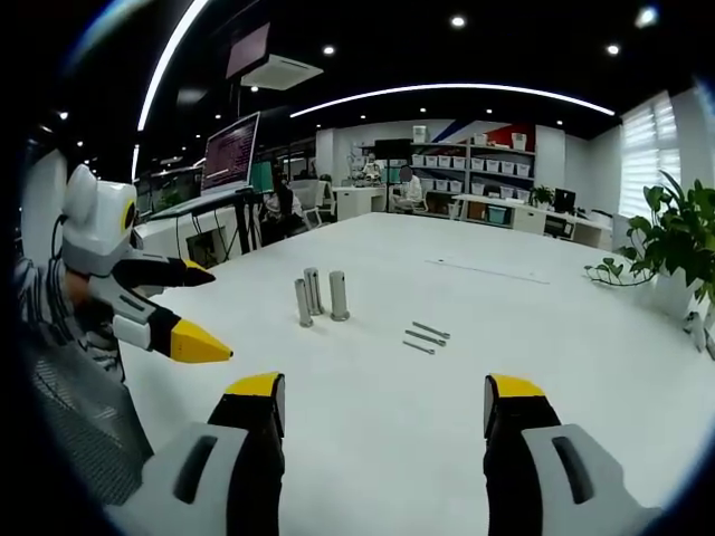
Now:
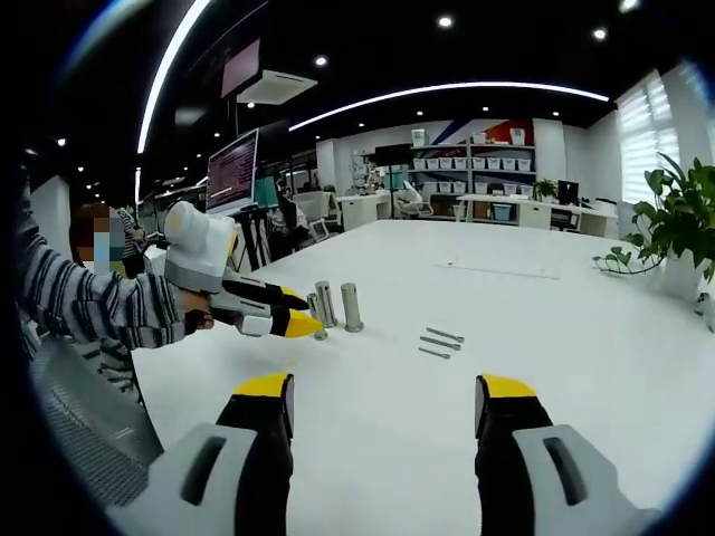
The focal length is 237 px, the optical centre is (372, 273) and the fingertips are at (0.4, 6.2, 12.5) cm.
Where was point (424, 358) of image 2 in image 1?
[409, 351]
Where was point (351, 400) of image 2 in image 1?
[334, 389]
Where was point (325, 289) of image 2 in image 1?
[313, 276]
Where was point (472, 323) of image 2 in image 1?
[459, 320]
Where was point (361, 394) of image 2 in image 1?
[344, 384]
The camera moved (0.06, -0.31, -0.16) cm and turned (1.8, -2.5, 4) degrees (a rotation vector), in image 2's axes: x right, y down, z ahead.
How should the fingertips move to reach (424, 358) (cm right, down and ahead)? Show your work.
Match in image 1: (409, 351)
Lens distortion: small
With the camera's turn undone = (409, 351) rotated by (-1.8, 2.5, -4) degrees = (426, 357)
Disparity in x = 426 − 424 = 2 px, too small to triangulate
Estimated depth ≈ 25.0 cm
Right of the camera ≈ 5.9 cm
Down from the camera ≈ 9.6 cm
From the fingertips = (right, down, depth) − fingertips = (5.9, 9.6, 25.0) − (0.4, 6.2, 12.5) = (5.5, 3.4, 12.5) cm
Between the fingers? no
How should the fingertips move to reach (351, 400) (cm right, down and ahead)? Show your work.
Match in image 1: (334, 389)
Lens distortion: too large to triangulate
Estimated depth ≈ 20.2 cm
Right of the camera ≈ -2.0 cm
Down from the camera ≈ 12.1 cm
From the fingertips = (right, down, depth) − fingertips = (-2.0, 12.1, 20.2) − (0.4, 6.2, 12.5) = (-2.4, 5.9, 7.7) cm
Between the fingers? no
